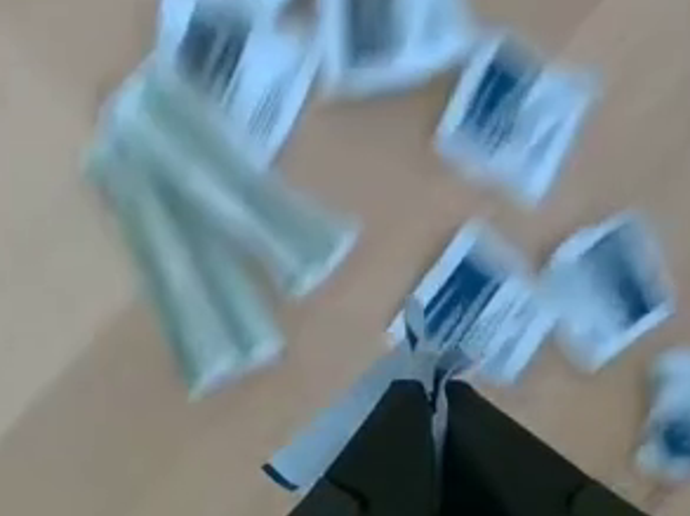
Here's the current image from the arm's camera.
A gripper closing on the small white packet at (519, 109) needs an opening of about 5 centimeters.
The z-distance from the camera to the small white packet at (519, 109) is 28 centimeters.
